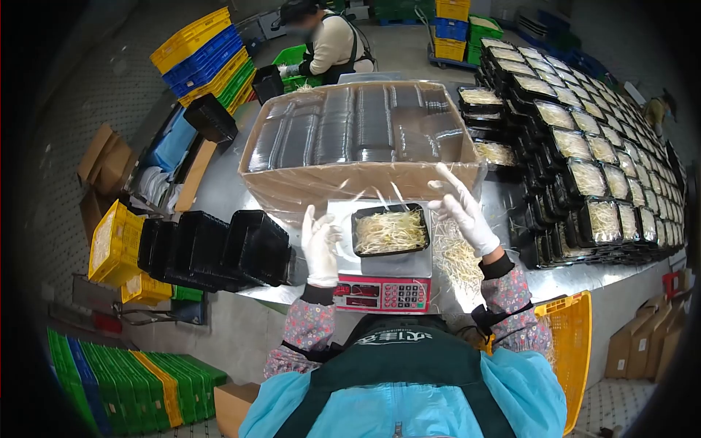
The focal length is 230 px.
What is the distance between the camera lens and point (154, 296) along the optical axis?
935mm

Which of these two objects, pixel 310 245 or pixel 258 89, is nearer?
pixel 310 245

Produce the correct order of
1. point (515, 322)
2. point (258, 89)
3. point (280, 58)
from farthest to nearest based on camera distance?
point (280, 58) → point (258, 89) → point (515, 322)

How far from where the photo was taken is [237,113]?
126.0 centimetres

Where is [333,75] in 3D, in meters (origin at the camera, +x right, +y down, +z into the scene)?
(-0.150, -0.836, 1.133)

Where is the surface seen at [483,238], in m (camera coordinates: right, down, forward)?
(0.207, 0.037, 0.333)

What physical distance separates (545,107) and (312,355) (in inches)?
37.06

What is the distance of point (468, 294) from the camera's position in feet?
1.923

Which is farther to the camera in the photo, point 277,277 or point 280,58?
point 280,58

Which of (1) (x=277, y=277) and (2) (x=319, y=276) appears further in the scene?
(1) (x=277, y=277)

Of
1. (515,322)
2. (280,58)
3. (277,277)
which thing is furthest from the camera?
(280,58)

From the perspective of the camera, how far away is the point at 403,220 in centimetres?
52.9

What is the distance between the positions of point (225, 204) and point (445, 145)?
85.6 cm

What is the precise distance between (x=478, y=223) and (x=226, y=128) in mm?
1196

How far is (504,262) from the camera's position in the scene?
329 millimetres

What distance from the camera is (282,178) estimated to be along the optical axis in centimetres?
63.7

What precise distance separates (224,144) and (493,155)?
50.97 inches

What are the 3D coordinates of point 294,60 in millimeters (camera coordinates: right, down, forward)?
(-511, -1241, 1413)

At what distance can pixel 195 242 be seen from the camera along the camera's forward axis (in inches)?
20.65

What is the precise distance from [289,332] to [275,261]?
0.859 feet

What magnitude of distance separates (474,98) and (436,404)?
0.890 m

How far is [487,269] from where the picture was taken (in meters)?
0.356

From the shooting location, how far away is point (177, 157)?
1987 mm
